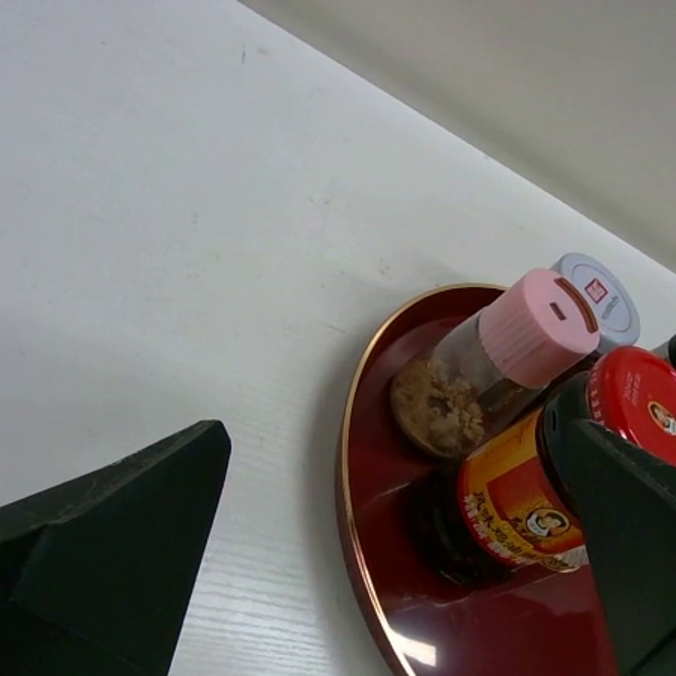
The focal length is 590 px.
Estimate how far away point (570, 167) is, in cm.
57.5
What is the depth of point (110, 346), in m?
0.26
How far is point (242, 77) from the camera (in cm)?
40.2
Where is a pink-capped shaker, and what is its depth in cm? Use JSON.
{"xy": [541, 323], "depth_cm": 25.0}
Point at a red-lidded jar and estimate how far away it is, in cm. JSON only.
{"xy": [643, 424], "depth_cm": 20.2}
